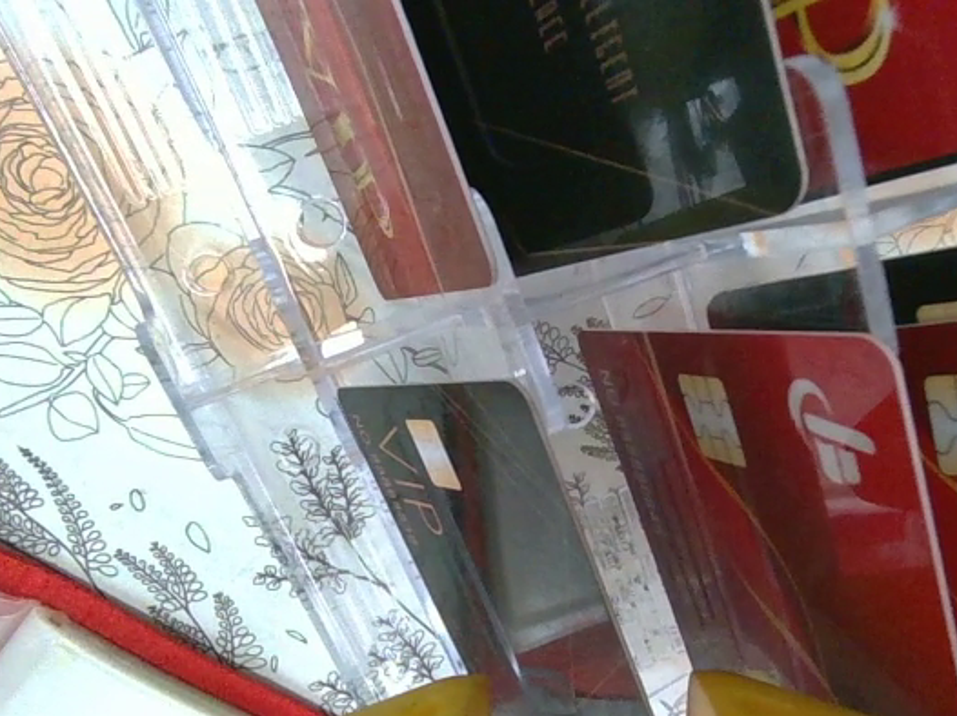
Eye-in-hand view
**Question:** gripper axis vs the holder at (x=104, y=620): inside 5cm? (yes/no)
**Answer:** No.

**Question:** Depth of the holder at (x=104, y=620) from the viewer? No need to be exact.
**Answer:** 14cm.

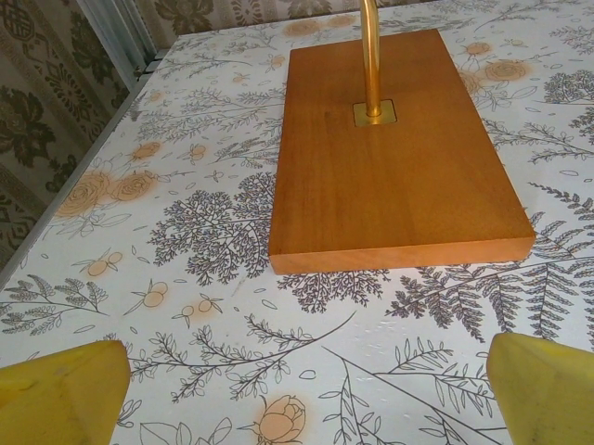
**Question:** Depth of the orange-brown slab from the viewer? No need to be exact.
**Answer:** 20cm.

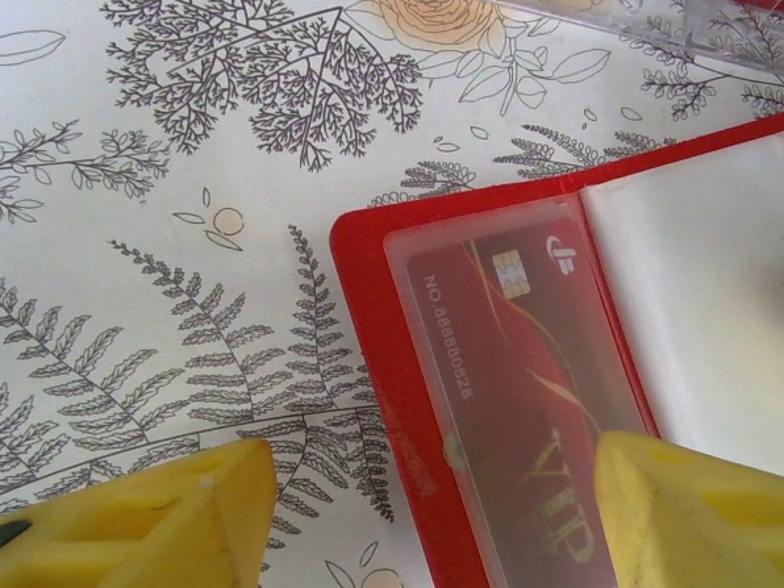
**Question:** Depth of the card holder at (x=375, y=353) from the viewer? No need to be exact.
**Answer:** 12cm.

